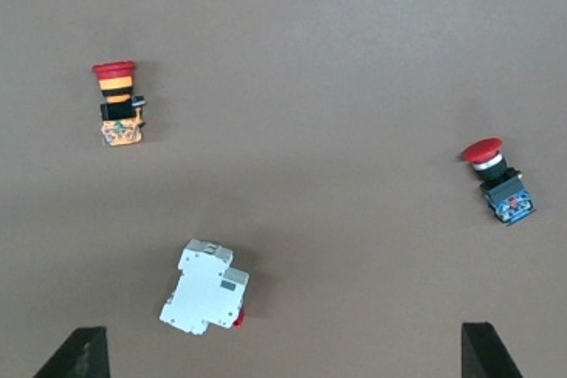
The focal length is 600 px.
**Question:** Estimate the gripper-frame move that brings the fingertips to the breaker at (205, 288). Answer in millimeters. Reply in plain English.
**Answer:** The TCP reaches the breaker at (205, 288) after a tool-frame translation of 96 mm left, 144 mm down and 378 mm forward.

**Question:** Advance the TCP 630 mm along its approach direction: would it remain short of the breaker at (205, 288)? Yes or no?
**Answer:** no

